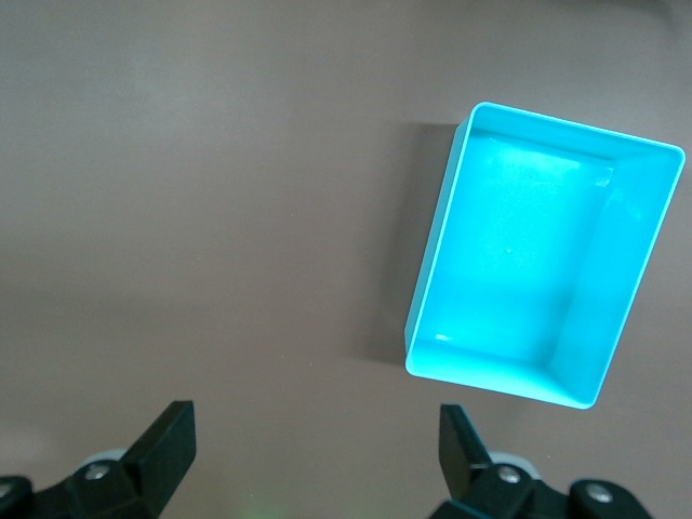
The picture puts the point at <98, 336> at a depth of 23.7 inches.
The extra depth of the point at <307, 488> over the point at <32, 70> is 4.6 inches.
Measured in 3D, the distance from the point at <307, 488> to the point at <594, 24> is 29.9 inches.
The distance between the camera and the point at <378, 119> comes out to 21.4 inches.
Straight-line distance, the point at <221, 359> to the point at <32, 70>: 17.8 inches.
